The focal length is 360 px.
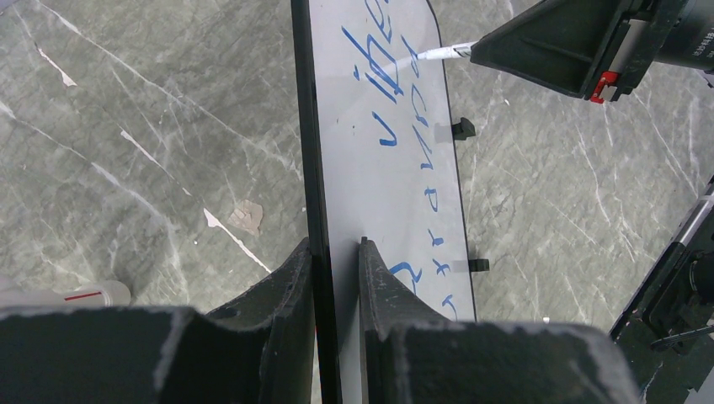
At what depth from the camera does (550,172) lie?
17.51 inches

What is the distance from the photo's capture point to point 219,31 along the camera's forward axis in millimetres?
388

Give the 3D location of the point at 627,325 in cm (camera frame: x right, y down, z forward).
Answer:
(32.9, 14.6, 43.5)

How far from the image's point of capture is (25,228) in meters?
0.330

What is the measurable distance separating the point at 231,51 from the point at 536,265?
16.53 inches

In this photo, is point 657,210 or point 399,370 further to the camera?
point 657,210

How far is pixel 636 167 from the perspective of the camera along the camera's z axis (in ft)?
1.547

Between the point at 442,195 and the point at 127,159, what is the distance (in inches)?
11.95

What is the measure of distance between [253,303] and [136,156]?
34.2 centimetres

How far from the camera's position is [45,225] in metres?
0.333

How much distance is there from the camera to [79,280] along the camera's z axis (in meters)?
0.333

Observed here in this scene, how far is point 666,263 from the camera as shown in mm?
455

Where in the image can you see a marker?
[446,52]

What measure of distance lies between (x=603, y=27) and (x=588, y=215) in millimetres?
300

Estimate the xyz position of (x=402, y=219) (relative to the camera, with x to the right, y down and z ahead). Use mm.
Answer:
(26, 8, 206)

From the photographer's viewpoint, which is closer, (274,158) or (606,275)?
(274,158)

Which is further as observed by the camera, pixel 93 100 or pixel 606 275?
pixel 606 275

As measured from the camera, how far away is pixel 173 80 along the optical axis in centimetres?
37.2
